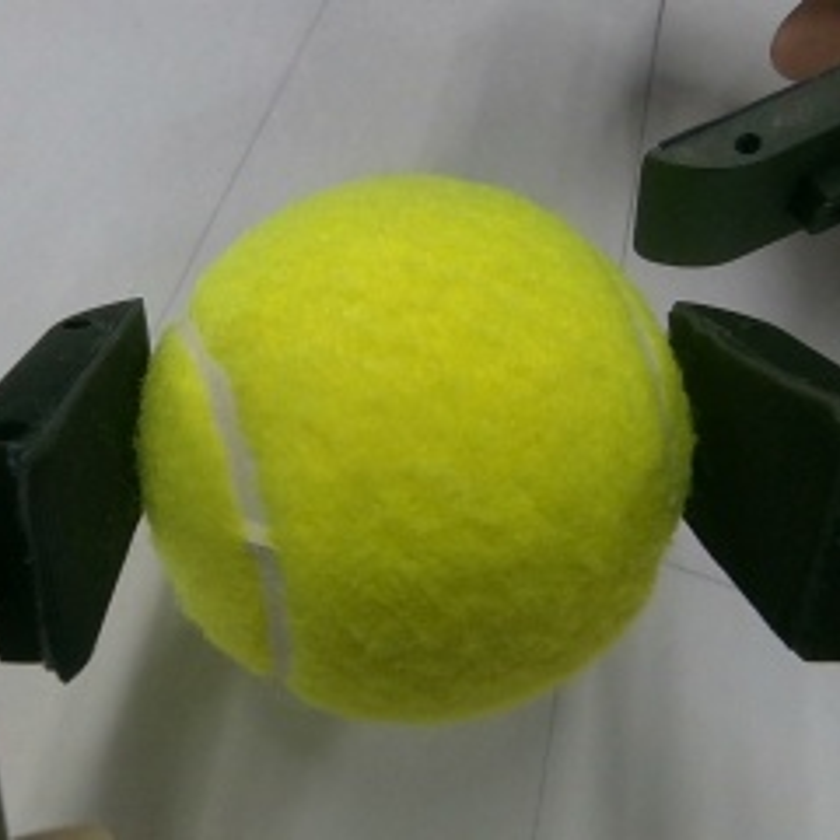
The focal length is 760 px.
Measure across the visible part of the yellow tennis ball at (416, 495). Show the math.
Actual size ~ 5.5 cm
Opposite edges: (416, 176), (416, 722)
Apparent size = 722 - 176 = 546 px
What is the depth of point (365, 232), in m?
0.070
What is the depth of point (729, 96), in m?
0.226
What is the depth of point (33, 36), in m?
0.179
